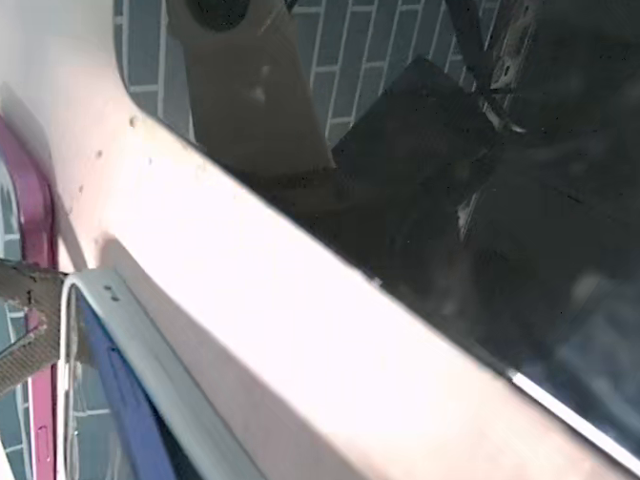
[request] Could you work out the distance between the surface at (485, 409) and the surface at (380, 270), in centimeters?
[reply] Around 1.9 centimeters.
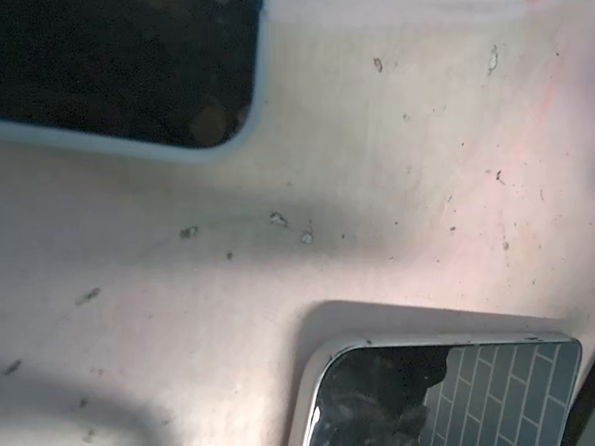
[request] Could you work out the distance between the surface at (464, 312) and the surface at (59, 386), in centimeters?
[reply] Around 11.9 centimeters.
